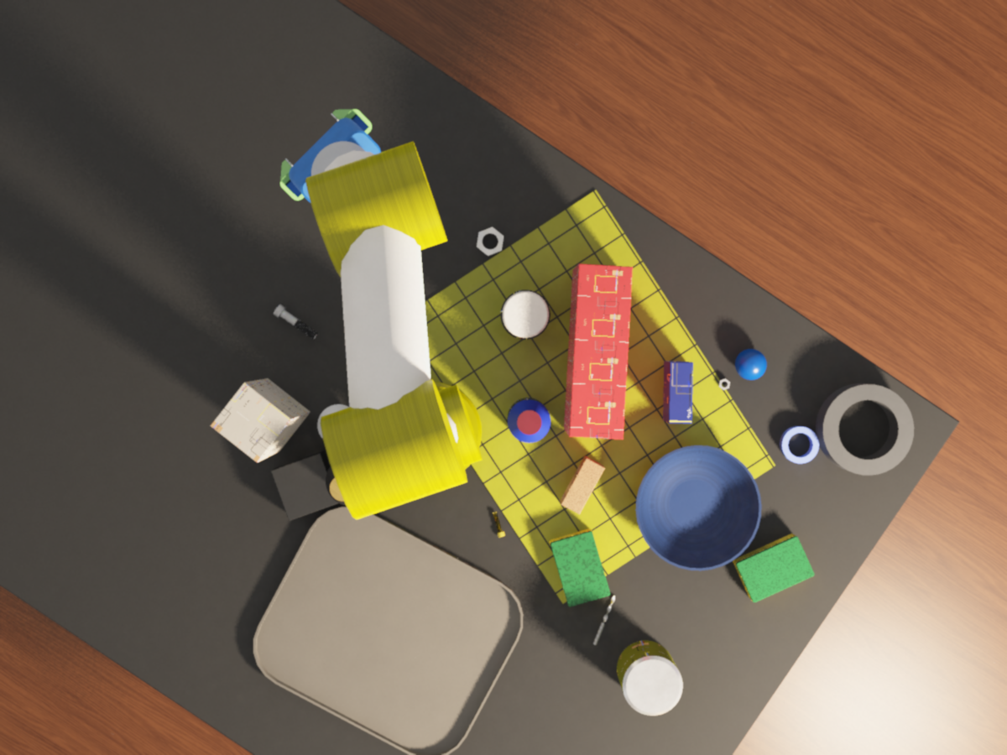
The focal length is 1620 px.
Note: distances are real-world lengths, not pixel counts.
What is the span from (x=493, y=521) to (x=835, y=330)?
1.051m

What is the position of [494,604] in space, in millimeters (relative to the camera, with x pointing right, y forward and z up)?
(-11, 2097, -294)

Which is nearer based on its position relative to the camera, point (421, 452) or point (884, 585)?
point (421, 452)

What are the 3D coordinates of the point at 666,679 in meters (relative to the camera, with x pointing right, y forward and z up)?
(0.201, 1.992, -0.372)

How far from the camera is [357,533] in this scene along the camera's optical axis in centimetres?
209.4

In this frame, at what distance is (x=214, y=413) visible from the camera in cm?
209.3

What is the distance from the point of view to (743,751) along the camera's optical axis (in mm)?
2929

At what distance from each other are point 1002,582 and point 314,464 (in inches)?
57.41

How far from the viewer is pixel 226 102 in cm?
208.4

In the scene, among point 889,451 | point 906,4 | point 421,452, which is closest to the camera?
point 421,452

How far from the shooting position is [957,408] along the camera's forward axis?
9.560 ft

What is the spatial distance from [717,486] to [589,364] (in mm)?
288

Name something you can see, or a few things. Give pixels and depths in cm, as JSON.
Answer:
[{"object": "sponge", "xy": [774, 567], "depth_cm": 206.8}]

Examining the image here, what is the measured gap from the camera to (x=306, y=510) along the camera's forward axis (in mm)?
2050

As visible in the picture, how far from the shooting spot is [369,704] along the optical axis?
6.889 ft

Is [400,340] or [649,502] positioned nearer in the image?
[400,340]

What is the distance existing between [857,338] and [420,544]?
1.140 metres

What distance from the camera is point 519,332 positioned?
1.961m
